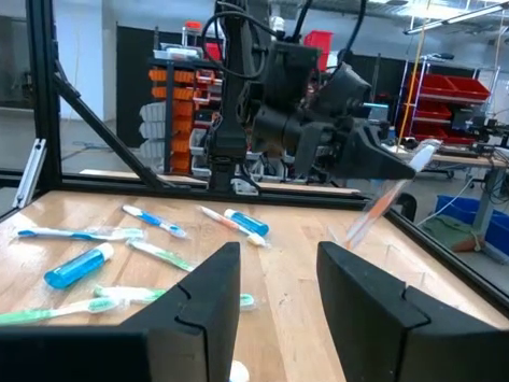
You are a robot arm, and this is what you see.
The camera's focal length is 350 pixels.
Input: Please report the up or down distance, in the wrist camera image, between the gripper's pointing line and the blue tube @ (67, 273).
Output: 17.6cm down.
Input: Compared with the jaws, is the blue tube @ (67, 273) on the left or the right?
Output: Left.
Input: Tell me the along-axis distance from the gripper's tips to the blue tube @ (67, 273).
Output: 25.6cm.
